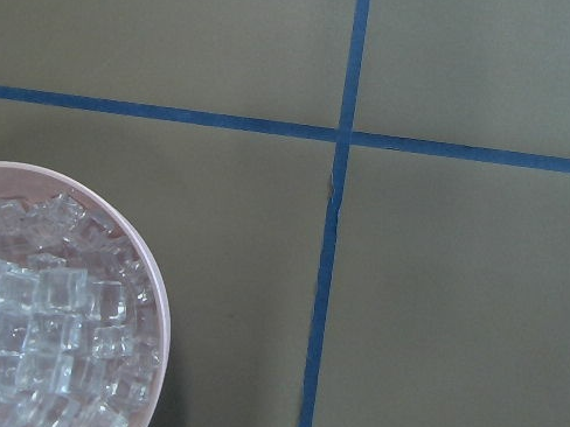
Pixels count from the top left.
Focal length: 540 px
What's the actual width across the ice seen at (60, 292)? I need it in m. 0.028 meters
